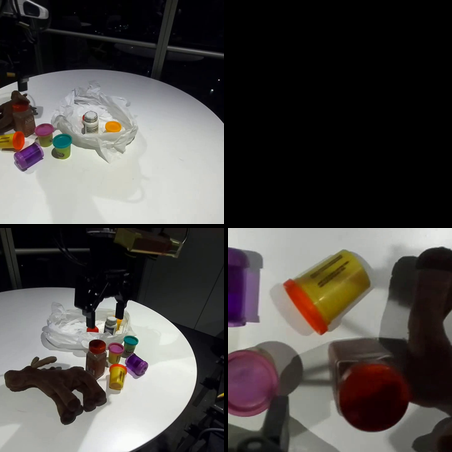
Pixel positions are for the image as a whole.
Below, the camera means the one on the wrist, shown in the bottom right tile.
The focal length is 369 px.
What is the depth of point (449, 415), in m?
0.346
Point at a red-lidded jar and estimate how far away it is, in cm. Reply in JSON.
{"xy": [373, 396], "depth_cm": 22.5}
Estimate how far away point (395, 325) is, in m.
0.327
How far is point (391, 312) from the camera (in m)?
0.324
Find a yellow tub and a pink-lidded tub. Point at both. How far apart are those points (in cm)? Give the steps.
Yellow tub: at (338, 285), depth ≈ 27.6 cm
Pink-lidded tub: at (245, 382), depth ≈ 27.9 cm
Difference across the image ≈ 10.1 cm
Depth difference = 27.9 − 27.6 = 0.3 cm
Straight-line distance = √(difference across the image² + depth difference²) = √(10.1² + 0.3²) = 10.1 cm
